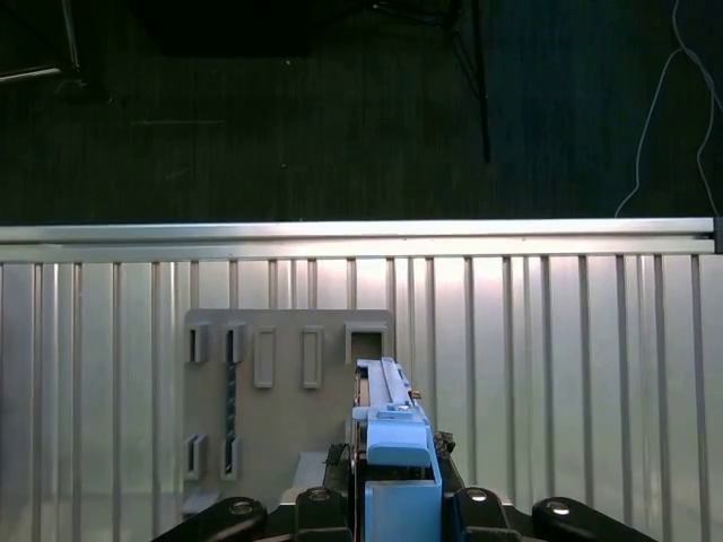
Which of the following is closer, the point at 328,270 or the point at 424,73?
the point at 328,270

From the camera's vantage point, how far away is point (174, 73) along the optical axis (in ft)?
4.15

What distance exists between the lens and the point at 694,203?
1295 millimetres

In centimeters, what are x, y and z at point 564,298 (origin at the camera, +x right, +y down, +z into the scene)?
(21.0, 2.2, 45.9)

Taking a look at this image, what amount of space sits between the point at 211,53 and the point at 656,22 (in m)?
1.31

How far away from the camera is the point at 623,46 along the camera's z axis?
4.284ft

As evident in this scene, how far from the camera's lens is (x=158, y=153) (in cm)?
125.9

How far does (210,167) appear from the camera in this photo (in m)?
1.26

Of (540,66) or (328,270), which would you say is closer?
(328,270)

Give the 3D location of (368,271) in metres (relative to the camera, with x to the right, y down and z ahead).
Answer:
(0.009, -0.006, 0.455)

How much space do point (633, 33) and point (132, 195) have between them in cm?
153.1

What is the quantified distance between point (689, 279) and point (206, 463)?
525mm

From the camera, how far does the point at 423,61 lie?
1281 millimetres

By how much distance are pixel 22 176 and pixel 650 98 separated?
1.83 meters

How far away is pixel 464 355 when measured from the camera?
1.493ft

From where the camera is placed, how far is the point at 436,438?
0.16 m

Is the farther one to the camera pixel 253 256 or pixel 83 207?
pixel 83 207

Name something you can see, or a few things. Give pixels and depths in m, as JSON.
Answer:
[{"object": "disk", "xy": [395, 446], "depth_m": 0.128}]
